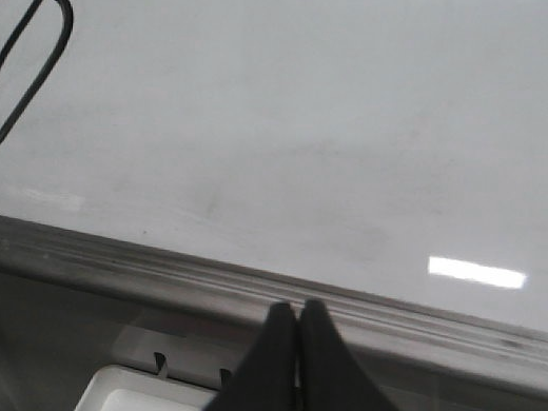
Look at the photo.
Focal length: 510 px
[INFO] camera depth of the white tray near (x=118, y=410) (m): 0.317
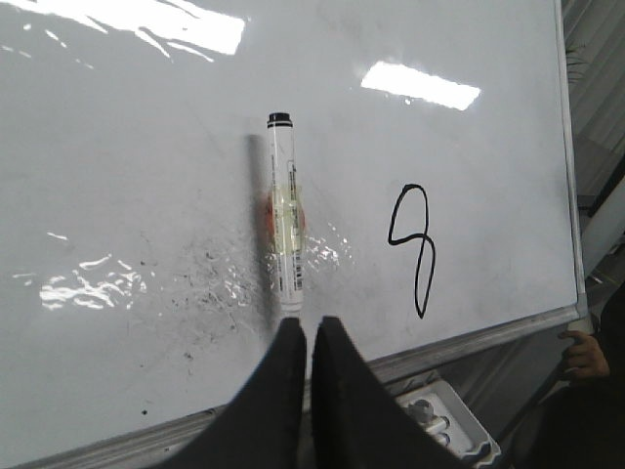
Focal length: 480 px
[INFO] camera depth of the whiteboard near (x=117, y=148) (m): 0.247
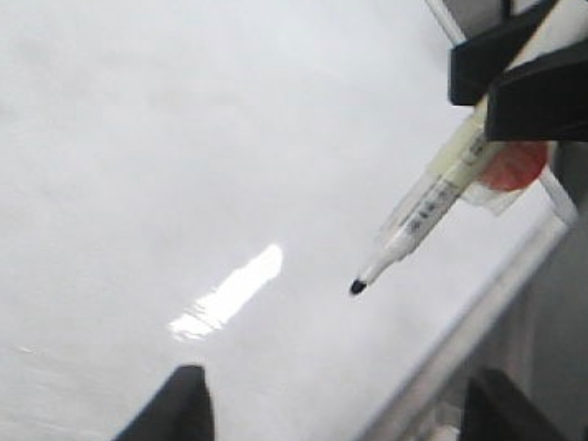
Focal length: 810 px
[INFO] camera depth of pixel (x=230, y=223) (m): 0.427
